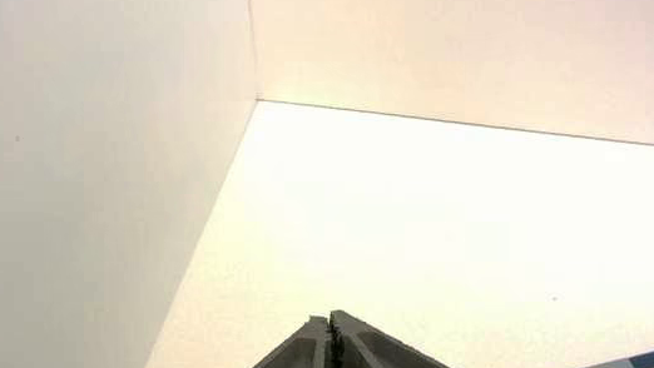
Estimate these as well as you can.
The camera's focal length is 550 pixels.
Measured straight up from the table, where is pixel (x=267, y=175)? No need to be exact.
Its height is 0 centimetres.

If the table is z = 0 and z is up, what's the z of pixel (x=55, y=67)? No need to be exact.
It's 25 centimetres up.

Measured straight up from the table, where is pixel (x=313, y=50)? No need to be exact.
Its height is 7 centimetres.

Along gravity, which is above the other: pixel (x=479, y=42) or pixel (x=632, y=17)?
It's pixel (x=632, y=17).

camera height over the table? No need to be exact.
The camera is at 42 centimetres.

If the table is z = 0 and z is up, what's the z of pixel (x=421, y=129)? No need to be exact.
It's 0 centimetres up.

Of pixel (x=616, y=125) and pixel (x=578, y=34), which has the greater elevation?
Pixel (x=578, y=34) is higher.

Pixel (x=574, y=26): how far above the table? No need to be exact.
Its height is 12 centimetres.

